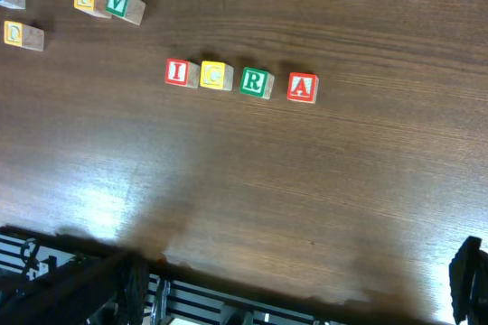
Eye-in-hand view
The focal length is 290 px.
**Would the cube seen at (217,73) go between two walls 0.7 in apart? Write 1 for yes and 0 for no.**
0

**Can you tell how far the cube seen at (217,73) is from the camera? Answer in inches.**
Approx. 13.9 in.

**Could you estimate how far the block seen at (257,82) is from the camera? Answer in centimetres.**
Approx. 34.5 cm.

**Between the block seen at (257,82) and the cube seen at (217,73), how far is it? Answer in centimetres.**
Approx. 5.1 cm.

